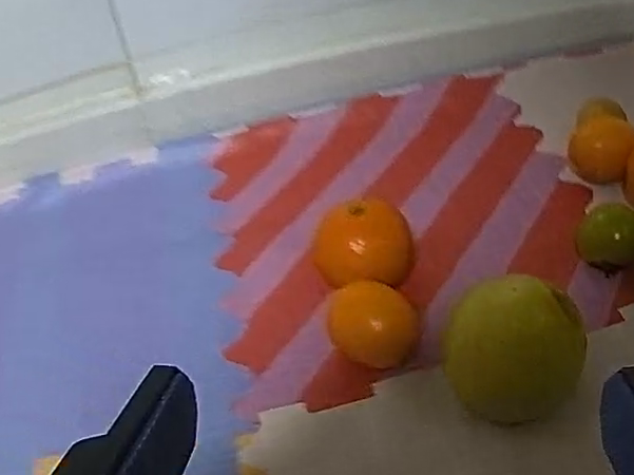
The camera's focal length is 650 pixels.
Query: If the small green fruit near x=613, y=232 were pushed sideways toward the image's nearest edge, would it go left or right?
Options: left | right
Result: right
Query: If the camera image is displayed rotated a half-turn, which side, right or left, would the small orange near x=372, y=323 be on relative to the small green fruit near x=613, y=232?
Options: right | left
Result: right
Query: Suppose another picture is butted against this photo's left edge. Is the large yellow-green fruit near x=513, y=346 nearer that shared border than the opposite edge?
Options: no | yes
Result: no
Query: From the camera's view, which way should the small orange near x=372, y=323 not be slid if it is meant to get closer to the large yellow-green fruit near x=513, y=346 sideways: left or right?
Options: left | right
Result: left
